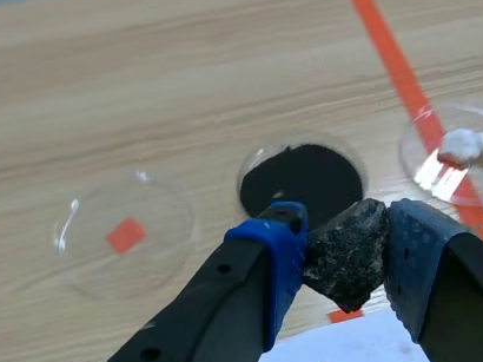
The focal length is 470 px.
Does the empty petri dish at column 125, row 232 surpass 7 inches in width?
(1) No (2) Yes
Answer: 1
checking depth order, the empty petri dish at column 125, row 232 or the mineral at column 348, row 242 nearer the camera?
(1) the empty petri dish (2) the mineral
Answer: 2
